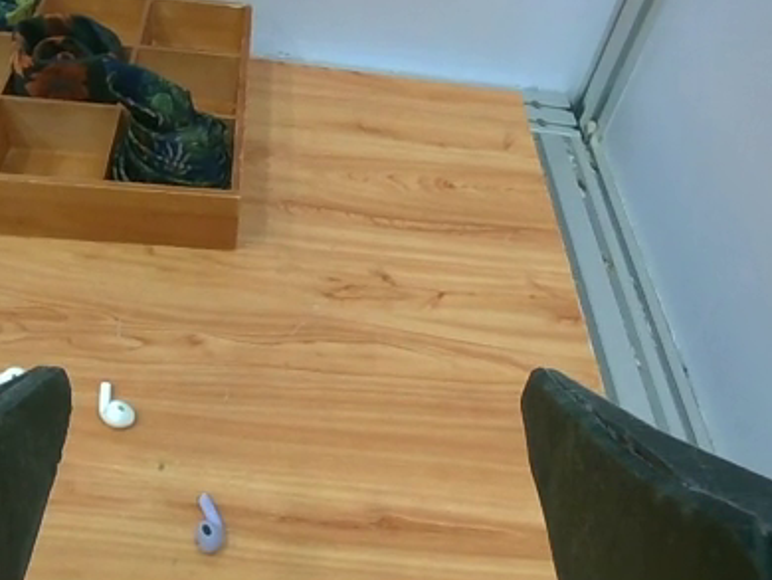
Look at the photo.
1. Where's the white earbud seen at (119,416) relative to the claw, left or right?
left
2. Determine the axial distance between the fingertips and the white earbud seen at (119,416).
approx. 139 mm
